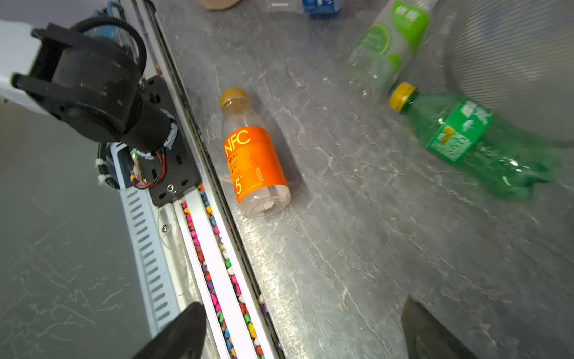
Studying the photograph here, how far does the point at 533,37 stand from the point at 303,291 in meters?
0.289

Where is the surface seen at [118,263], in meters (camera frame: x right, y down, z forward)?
(-0.225, 0.106, 0.325)

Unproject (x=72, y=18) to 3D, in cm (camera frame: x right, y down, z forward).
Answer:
(-40.6, -28.4, 47.4)

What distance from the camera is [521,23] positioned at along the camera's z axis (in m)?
0.165

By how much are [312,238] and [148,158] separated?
0.253 m

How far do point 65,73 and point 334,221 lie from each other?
0.970 ft

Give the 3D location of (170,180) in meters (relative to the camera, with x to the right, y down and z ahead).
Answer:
(-0.159, 0.002, 0.329)

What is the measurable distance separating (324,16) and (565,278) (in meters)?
0.412

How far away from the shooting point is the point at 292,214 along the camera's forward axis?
0.939 ft

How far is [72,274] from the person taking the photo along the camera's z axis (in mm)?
338

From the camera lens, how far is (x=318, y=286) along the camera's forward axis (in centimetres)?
25.8

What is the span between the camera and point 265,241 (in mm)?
286

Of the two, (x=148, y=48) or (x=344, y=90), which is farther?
(x=148, y=48)

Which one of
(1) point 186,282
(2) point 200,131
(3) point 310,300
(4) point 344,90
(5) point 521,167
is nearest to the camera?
(5) point 521,167

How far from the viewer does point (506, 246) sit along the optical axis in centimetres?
22.4

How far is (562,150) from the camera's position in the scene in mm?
234

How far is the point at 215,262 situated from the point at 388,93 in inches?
11.78

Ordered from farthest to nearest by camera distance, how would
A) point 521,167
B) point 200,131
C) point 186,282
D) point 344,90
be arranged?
point 200,131
point 344,90
point 186,282
point 521,167

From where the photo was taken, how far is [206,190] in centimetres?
32.3

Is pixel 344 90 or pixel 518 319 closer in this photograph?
pixel 518 319

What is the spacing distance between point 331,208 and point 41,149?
0.491 m

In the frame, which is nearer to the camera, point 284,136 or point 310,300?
point 310,300

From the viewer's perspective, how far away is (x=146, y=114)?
30.4 centimetres
